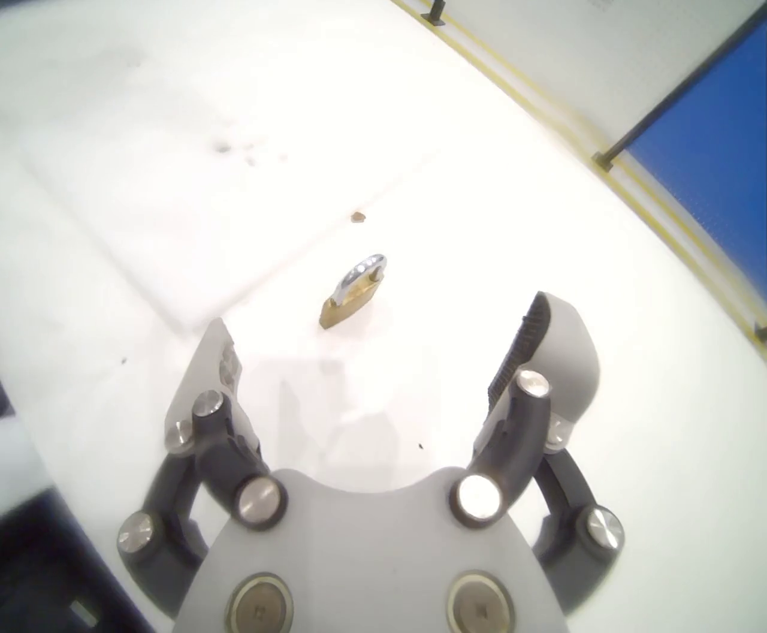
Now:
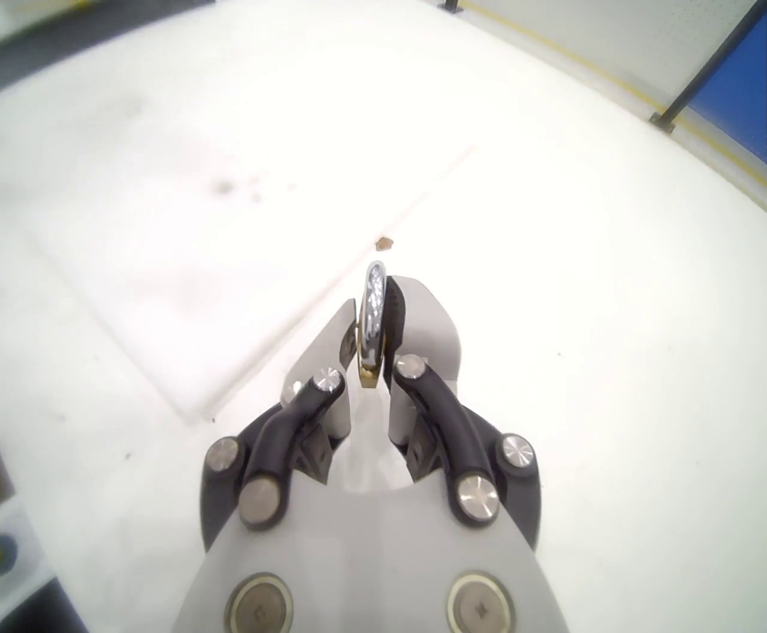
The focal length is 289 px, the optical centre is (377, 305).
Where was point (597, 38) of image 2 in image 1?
[560, 75]
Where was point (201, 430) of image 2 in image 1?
[192, 344]
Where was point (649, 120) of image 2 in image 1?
[591, 157]
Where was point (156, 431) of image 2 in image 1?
[150, 342]
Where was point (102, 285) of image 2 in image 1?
[99, 215]
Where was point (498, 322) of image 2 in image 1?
[441, 288]
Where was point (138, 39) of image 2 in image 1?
out of view
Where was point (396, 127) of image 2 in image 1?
[375, 123]
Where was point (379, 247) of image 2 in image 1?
[353, 219]
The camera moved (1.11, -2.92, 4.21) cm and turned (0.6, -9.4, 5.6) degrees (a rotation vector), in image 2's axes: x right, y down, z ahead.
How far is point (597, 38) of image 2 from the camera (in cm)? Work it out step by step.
In image 1: (560, 75)
Lens distortion: too large to triangulate
Depth by eye ~ 136.7 cm
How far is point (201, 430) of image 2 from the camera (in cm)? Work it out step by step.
In image 1: (192, 344)
Lens distortion: small
Without the rotation = (192, 344) rotated by (-0.6, 9.4, -5.6) degrees = (257, 358)
Disparity in y = 358 - 430 = -72 px
Pixels from centre = 358 - 305 = 53 px
Depth = (focal length * move down - pixels from centre * move ahead) / disparity = (289 * (-2.92) - 53 * 4.21) / (-72) = (-843.88 - 223.13) / (-72) = -1067.01 / (-72) = 14.8 cm
